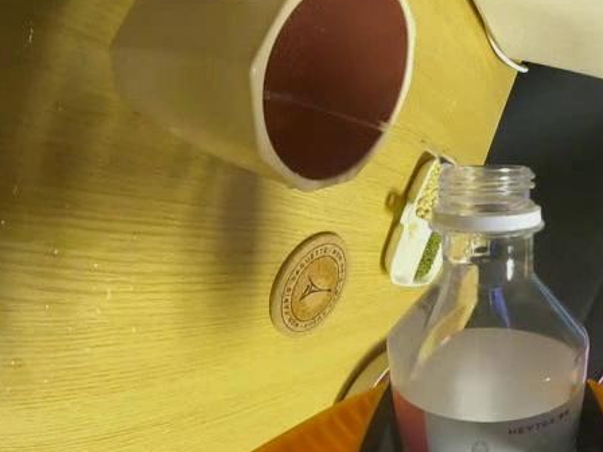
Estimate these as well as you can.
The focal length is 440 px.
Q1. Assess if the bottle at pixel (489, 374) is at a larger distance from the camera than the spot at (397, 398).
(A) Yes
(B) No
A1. B

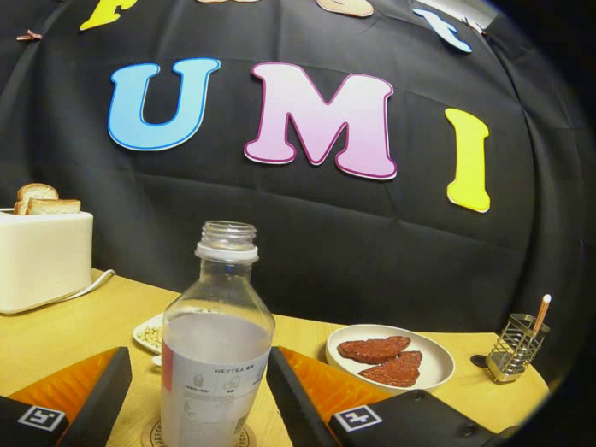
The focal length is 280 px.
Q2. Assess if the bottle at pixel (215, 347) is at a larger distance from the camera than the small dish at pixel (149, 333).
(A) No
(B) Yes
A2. A

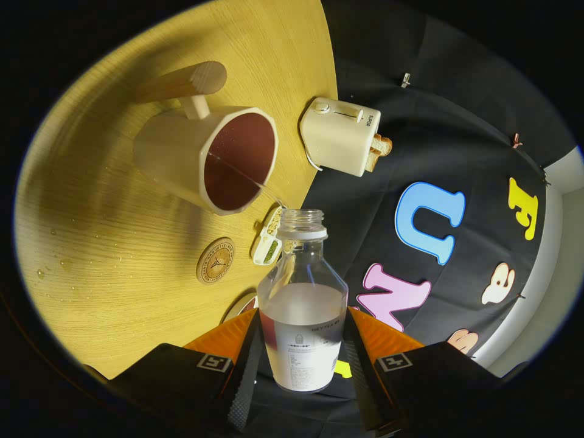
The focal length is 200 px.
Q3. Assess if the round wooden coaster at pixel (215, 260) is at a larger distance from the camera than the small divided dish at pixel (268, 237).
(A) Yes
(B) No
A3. B

